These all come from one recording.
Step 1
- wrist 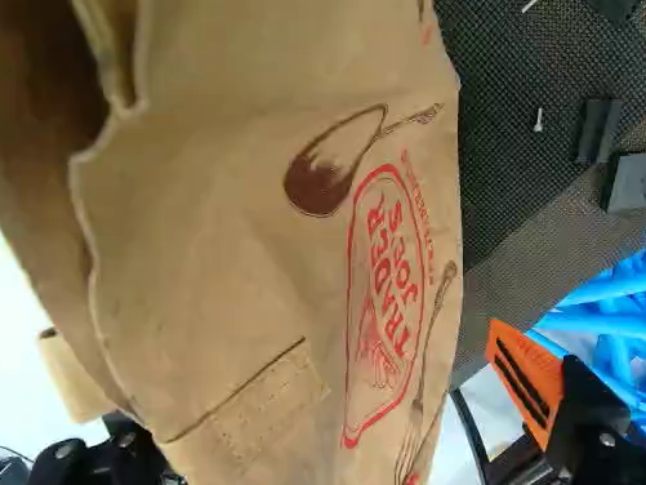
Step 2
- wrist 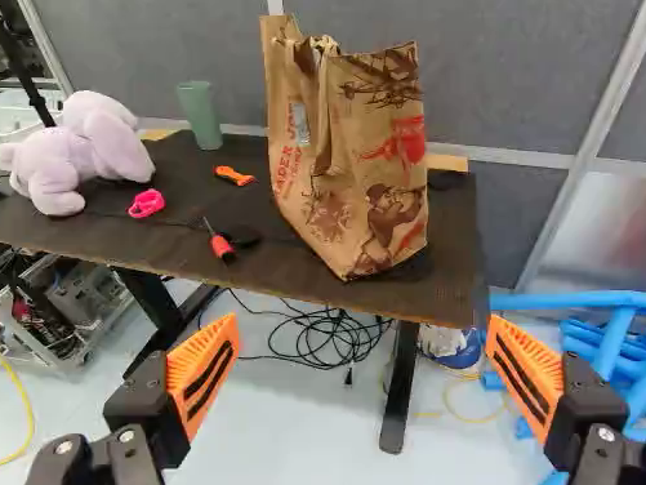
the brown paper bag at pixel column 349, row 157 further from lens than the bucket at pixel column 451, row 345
Nope

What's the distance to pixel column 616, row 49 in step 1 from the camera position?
The depth is 260 mm.

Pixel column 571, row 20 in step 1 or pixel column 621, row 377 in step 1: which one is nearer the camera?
Looks like pixel column 571, row 20 in step 1.

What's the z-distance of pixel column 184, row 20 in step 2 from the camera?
Around 920 mm.

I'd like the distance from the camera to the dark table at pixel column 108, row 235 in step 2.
I'd say 673 mm.

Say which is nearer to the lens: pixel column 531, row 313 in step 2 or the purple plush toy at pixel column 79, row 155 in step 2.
The purple plush toy at pixel column 79, row 155 in step 2 is closest.

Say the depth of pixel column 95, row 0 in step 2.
Estimated at 981 mm.

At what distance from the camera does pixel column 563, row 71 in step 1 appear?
Depth: 276 mm.

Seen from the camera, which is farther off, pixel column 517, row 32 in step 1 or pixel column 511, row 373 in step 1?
Probably pixel column 517, row 32 in step 1.

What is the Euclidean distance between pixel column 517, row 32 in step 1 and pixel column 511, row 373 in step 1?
Looks like 307 mm.

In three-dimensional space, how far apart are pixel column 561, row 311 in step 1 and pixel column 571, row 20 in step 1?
It's about 950 mm.

